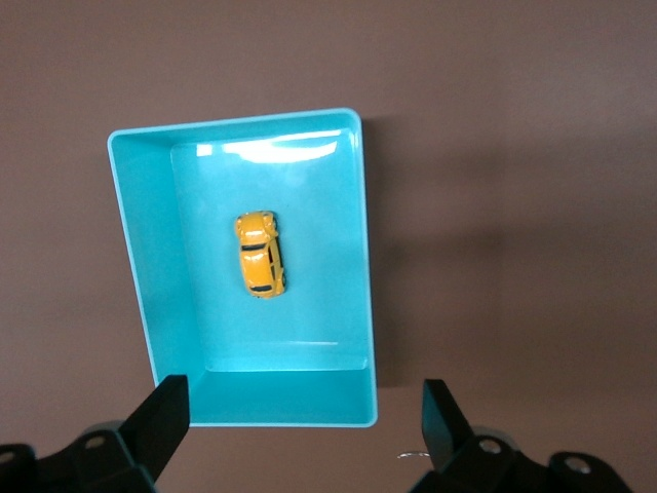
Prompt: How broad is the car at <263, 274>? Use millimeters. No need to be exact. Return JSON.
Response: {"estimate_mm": 48}

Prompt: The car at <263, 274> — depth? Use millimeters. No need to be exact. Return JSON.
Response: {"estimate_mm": 459}

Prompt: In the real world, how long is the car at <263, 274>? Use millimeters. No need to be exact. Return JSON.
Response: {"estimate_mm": 103}

